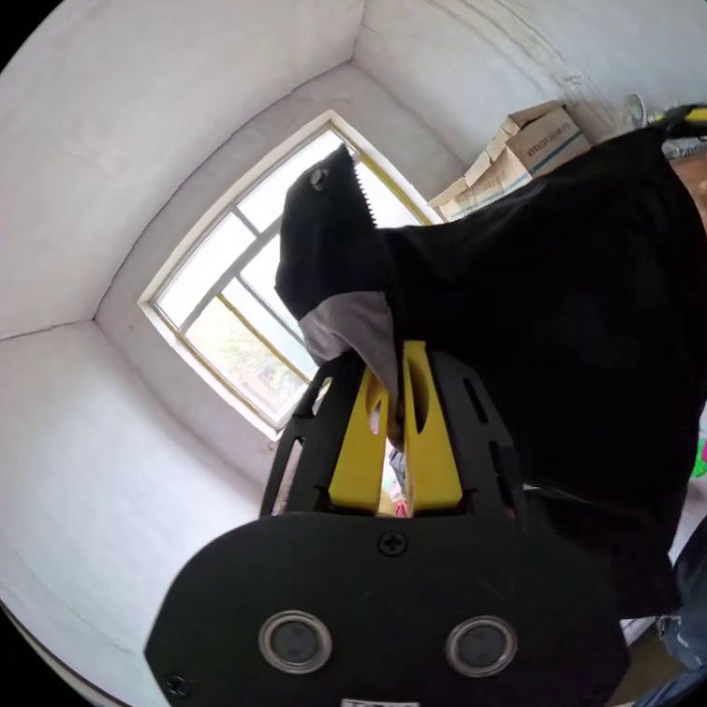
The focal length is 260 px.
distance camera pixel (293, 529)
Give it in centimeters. It's roughly 5.1 cm from the lens.
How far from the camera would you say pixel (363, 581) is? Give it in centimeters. The camera is 4.1 cm from pixel (363, 581).
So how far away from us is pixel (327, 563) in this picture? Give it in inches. About 1.8 in from the camera.
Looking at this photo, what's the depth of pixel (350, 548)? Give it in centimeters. Roughly 4.7 cm.
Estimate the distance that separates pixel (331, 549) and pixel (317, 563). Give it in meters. My estimate is 0.004 m.
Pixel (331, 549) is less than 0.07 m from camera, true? Yes.
